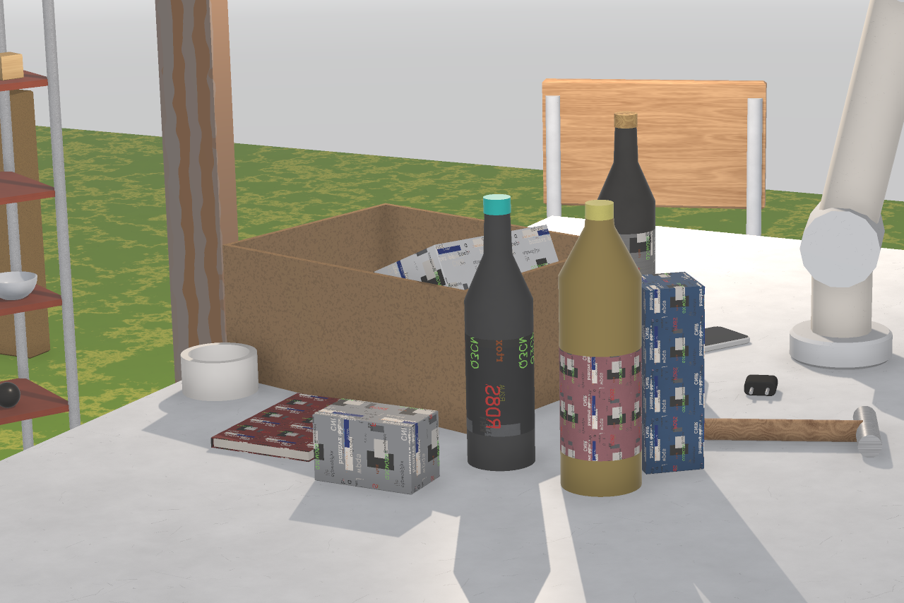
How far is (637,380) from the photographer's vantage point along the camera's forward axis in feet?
8.335

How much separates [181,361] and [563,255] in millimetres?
494

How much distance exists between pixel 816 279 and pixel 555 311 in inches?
13.87

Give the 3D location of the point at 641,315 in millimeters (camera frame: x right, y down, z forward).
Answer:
(205, 15, 2588)

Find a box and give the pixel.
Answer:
[376, 445]

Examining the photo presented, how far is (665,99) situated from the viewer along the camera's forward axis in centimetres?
448.2

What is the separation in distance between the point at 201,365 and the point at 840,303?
799mm

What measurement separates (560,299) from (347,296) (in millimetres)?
405

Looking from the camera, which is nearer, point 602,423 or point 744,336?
point 602,423

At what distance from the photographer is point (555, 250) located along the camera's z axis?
3014mm

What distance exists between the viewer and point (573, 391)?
8.315 ft

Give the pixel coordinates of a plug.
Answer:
(760, 385)

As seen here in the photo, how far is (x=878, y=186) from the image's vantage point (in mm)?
2961

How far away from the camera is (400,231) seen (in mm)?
3186

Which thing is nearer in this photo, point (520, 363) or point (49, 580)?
point (49, 580)

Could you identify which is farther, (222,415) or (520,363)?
(222,415)

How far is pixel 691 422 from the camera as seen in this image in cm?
261.5

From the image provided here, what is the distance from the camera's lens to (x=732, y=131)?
447.3 cm

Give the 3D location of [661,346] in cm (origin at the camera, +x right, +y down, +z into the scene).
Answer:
(22.6, 4.8, 258.6)
